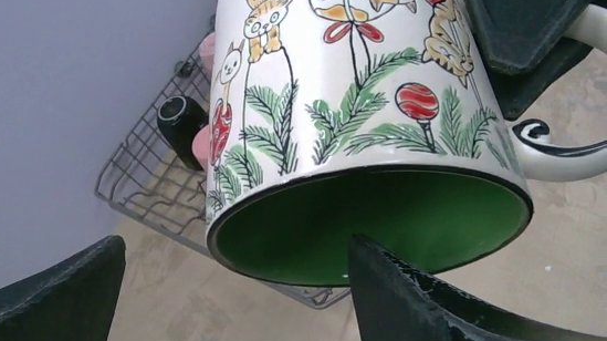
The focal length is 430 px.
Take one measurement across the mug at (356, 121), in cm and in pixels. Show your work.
True size ≈ 11.3 cm
Opposite edges: (210, 251), (468, 23)
Size in the image = √((468 - 210)² + (251 - 23)²) = 344 px
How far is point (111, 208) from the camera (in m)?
0.73
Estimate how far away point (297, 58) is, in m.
0.12
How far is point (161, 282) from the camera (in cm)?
63.0
